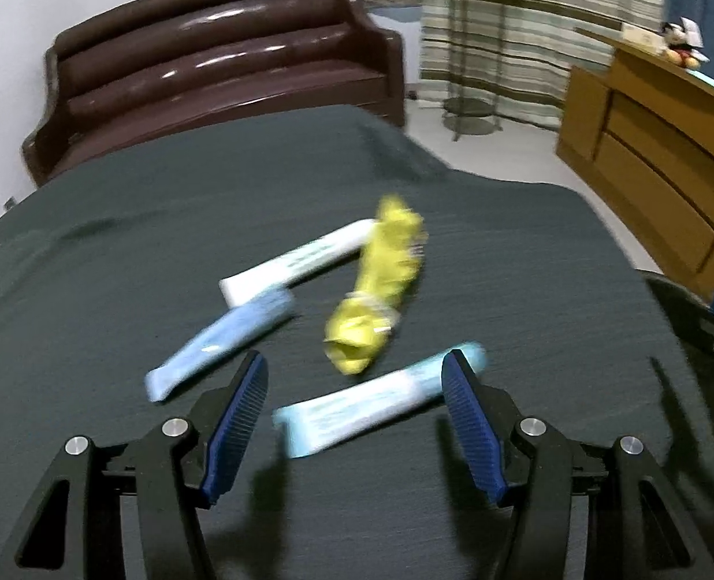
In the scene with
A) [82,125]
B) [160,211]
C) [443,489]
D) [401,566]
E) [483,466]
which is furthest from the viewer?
[82,125]

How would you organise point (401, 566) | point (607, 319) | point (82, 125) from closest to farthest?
point (401, 566)
point (607, 319)
point (82, 125)

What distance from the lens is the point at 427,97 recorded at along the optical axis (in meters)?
1.92

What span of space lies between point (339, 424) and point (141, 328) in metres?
0.13

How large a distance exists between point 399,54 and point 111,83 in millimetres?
1522

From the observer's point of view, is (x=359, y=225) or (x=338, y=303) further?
(x=359, y=225)

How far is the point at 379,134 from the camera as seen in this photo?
0.39m

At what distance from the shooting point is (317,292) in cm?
19.4

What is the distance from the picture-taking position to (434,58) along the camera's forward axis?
1720 millimetres

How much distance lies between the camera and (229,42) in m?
1.48

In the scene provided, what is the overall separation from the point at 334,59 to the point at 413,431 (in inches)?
78.76

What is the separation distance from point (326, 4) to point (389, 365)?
208.8cm

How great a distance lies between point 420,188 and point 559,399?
0.18m

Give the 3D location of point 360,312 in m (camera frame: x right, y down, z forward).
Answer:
(0.002, 0.010, 0.164)

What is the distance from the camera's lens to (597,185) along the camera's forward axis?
1211 mm

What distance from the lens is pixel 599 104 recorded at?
1024mm

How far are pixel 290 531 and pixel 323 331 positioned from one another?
0.320ft

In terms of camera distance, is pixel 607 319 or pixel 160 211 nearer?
pixel 607 319

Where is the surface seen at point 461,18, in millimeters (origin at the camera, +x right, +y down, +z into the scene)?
(556, -1423, 1416)

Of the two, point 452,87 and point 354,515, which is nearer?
point 354,515

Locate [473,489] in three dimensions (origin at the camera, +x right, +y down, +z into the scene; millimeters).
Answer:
(45, 79, 118)

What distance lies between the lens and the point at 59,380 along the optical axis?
15.3 centimetres

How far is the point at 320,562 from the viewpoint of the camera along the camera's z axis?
0.334ft
